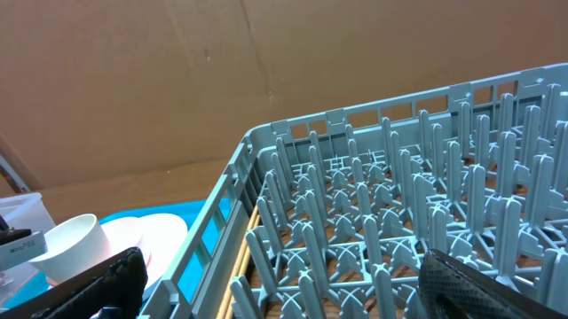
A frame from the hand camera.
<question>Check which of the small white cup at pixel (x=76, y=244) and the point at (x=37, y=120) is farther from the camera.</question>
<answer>the point at (x=37, y=120)</answer>
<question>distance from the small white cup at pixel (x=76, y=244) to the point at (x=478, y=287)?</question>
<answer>37.3 centimeters</answer>
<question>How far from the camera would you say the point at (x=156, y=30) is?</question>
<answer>56.6 centimeters</answer>
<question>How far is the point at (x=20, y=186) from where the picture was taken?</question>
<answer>88.9 centimeters</answer>
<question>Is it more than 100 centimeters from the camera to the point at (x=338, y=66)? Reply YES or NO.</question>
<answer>NO</answer>
